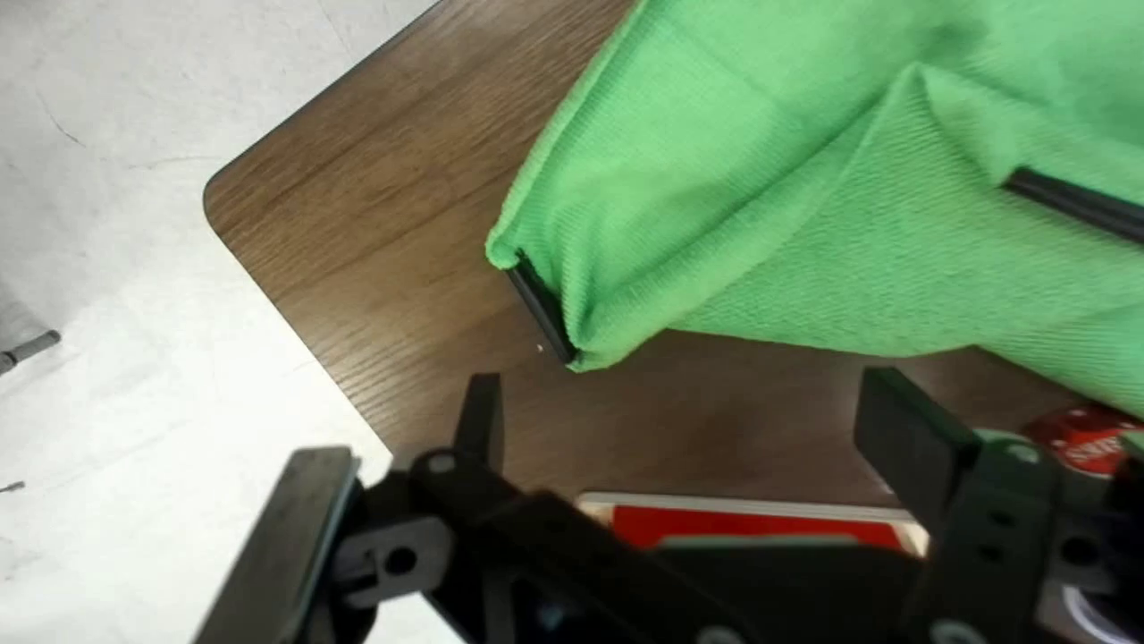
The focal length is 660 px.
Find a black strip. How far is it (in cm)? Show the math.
Pixel: (541, 308)
Endpoints: (517, 262), (573, 357)
Apparent size = √((573 - 517)² + (357 - 262)²) = 110 px
Real size ≈ 4.5 cm
Distance from the camera = focal length · real size / apparent size = 660 · 4.5 / 110 = 27.0 cm
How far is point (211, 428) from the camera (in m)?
1.27
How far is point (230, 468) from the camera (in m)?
1.31
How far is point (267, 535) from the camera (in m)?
0.09
